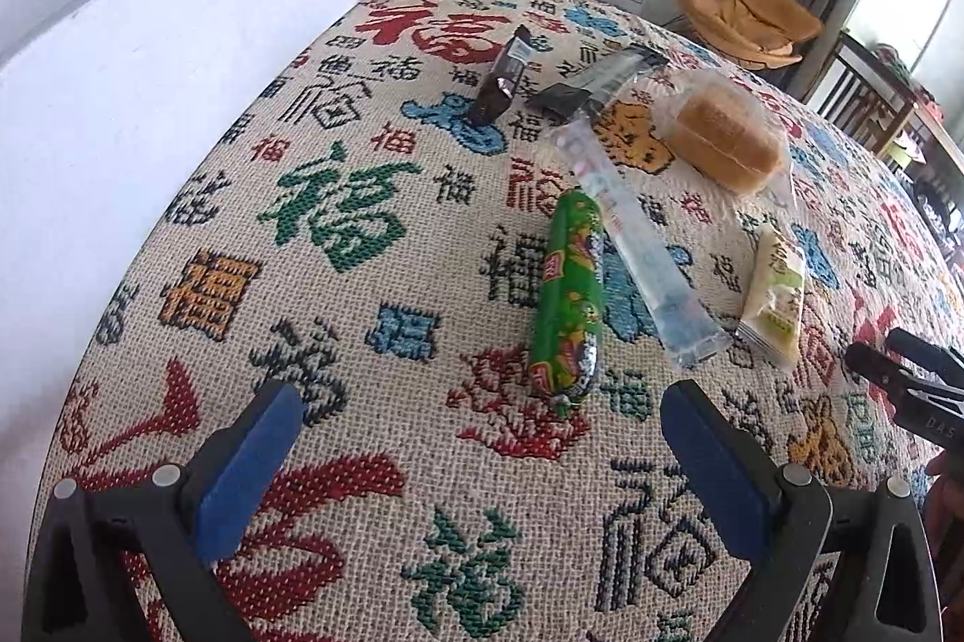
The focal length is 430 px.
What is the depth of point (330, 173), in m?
0.180
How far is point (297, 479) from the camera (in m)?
0.105
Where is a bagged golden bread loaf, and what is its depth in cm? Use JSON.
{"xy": [725, 140], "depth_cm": 22.4}
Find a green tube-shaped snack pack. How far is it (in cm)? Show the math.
Position in the image: (568, 300)
Endpoints: (539, 298), (603, 307)
Size in the image = √((603 − 539)² + (307 − 298)²) = 65 px
True size ≈ 2.3 cm
Distance from the camera = focal length × true size ÷ size in the image = 430 × 2.3 ÷ 65 = 15.2 cm
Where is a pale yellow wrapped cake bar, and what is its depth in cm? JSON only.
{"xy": [774, 300], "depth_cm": 17.5}
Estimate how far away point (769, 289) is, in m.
0.179
